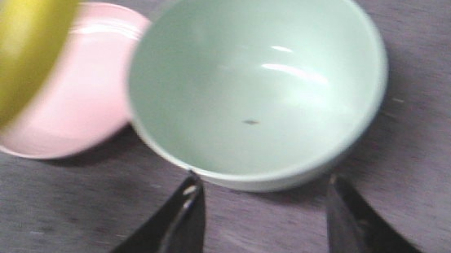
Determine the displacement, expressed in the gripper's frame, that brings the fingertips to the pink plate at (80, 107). left: 7.4 inches, down: 3.5 inches and forward: 11.4 inches
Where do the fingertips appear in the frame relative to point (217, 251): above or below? above
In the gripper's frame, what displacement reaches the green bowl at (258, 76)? left: 0.1 inches, down: 2.0 inches and forward: 11.0 inches
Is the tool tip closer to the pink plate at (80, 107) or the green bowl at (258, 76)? the green bowl
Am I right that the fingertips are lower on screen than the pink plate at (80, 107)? yes
